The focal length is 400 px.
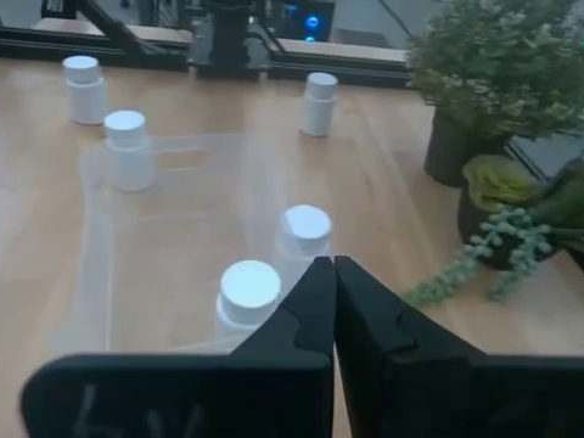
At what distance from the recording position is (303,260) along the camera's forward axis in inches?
11.34

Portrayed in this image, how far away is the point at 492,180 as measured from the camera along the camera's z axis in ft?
1.14

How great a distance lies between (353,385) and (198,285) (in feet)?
0.83

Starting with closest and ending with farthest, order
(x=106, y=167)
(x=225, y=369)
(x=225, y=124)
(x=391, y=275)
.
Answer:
(x=225, y=369), (x=391, y=275), (x=106, y=167), (x=225, y=124)

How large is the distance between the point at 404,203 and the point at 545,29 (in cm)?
19.7

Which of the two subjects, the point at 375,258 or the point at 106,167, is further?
the point at 106,167

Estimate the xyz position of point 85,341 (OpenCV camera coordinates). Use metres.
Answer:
(-0.143, 0.085, 0.273)

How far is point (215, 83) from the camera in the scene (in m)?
0.61

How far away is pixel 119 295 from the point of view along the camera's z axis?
1.000ft

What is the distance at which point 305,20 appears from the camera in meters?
2.52

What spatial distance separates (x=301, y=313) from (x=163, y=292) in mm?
263

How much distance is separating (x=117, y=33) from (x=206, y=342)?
1.674ft

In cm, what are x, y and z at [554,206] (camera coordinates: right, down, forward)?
(20.6, -1.0, 30.8)

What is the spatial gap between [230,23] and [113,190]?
1.104ft

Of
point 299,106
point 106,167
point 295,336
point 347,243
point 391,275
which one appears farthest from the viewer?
point 299,106

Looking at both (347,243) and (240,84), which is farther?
(240,84)

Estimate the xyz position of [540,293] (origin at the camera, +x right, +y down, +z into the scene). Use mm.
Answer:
(225, 68, 354)

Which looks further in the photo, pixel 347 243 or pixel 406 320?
pixel 347 243

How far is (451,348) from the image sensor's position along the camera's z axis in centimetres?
6.0

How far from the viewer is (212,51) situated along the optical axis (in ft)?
2.00

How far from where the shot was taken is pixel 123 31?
582mm

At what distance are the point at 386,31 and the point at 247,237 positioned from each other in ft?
11.44

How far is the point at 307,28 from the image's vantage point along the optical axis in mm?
2557
